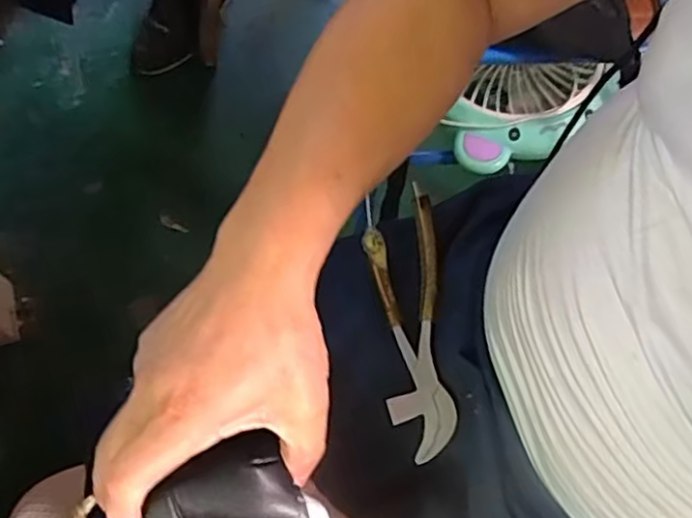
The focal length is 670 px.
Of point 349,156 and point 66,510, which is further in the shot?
point 66,510

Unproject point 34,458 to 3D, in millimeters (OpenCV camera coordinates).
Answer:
(-462, 296, 1000)

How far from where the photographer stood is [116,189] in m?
1.16

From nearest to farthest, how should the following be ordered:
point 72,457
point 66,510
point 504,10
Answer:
1. point 504,10
2. point 66,510
3. point 72,457

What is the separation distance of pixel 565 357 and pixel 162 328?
0.661ft

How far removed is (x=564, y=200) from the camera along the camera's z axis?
1.243 ft

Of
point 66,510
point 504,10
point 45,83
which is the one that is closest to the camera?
point 504,10

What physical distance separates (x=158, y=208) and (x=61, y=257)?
173 millimetres

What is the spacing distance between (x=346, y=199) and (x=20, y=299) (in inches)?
34.94

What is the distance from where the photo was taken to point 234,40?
4.082 ft

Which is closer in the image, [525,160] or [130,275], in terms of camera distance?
[525,160]

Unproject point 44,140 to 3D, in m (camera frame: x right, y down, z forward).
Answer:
(-0.528, -0.208, 1.182)

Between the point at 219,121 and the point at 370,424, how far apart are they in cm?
85.0

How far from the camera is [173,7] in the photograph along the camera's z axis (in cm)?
119.7

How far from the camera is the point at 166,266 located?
1.12 meters

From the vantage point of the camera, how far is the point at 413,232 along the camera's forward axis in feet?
1.67

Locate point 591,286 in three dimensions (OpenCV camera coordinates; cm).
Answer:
(12.2, 1.4, 33.5)

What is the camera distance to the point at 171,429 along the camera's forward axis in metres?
0.29

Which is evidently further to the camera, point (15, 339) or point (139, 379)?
point (15, 339)

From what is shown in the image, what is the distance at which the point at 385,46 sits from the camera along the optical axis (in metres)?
0.35

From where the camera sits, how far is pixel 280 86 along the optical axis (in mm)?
1248

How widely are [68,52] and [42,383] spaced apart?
62.9 cm

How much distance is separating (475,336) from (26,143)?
100.4 cm
